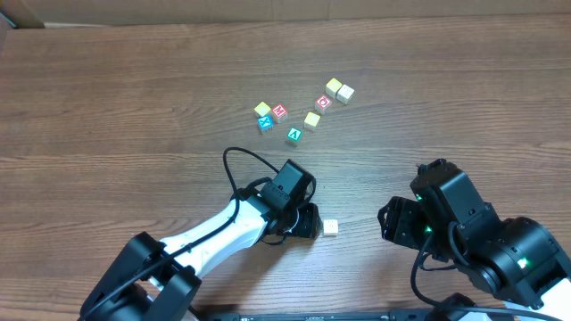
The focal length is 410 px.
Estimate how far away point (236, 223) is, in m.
0.56
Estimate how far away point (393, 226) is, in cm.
59.1
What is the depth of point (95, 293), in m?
0.45
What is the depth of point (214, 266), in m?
0.53
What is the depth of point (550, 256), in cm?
40.5
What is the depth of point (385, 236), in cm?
59.6
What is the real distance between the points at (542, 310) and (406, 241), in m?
0.20
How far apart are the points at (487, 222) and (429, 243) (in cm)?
9.5
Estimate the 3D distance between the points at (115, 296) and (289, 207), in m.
0.36
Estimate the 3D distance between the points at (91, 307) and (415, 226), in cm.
41.8
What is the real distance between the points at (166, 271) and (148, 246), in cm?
3.9
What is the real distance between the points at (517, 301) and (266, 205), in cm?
35.1
